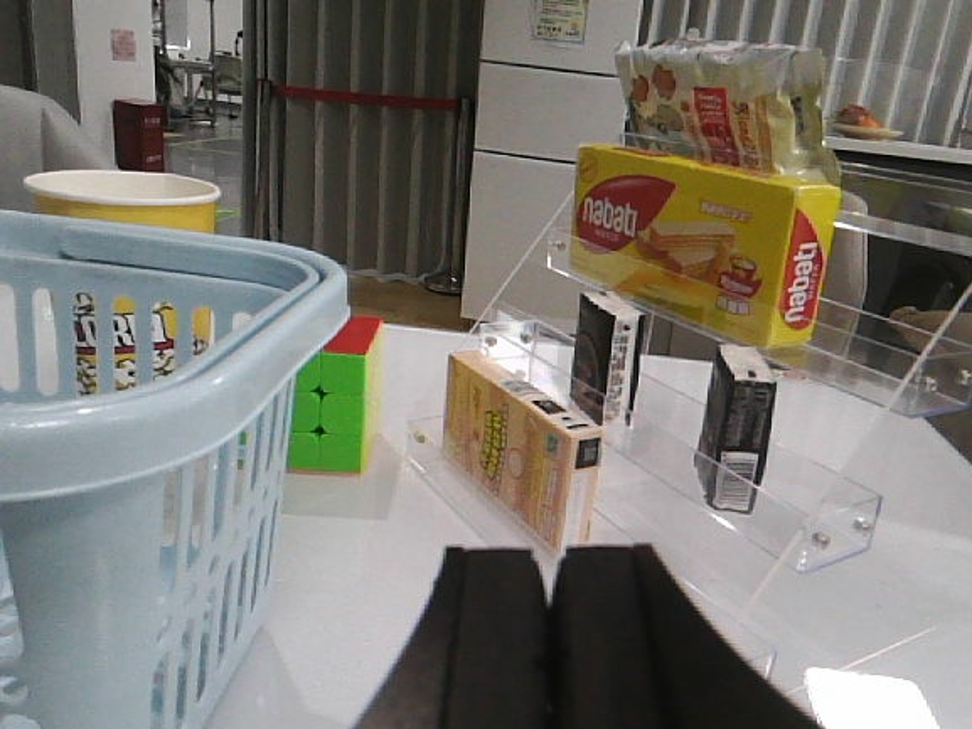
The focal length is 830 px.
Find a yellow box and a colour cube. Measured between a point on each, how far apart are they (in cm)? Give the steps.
Yellow box: at (720, 244), depth ≈ 48.2 cm
Colour cube: at (339, 386), depth ≈ 55.5 cm
Difference in the image plane ≈ 25.2 cm
Depth difference = 55.5 - 48.2 = 7.3 cm
Distance = sqrt(difference in the image plane^2 + depth difference^2) = sqrt(25.2^2 + 7.3^2) = 26.2 cm
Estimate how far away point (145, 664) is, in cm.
26.6
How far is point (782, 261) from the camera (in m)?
0.449
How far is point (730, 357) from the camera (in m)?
0.422
